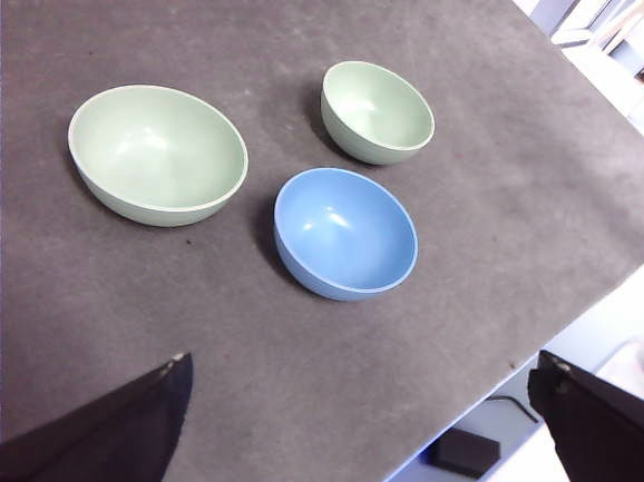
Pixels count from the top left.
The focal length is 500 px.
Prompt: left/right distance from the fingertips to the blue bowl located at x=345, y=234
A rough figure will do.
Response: For the blue bowl located at x=345, y=234: 2 centimeters to the left.

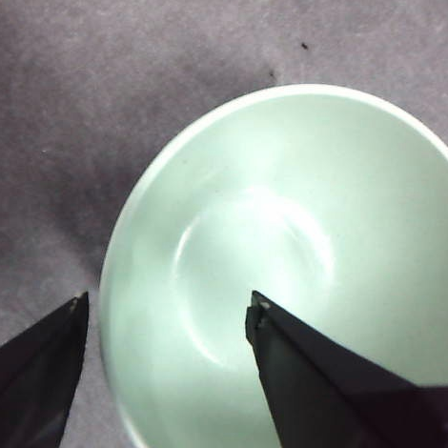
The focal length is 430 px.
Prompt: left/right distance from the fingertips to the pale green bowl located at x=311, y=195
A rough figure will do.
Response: For the pale green bowl located at x=311, y=195: 7 centimeters to the right.

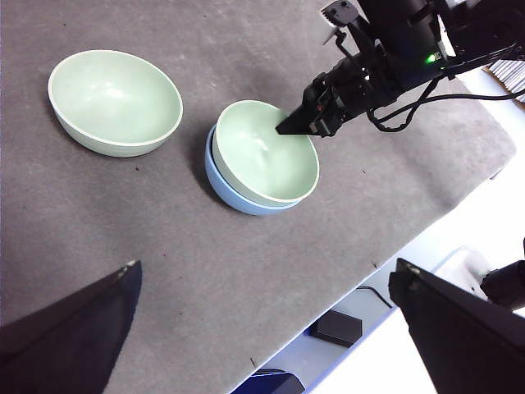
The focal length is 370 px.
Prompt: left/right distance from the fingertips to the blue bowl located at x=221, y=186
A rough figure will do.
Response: For the blue bowl located at x=221, y=186: 5 centimeters to the left.

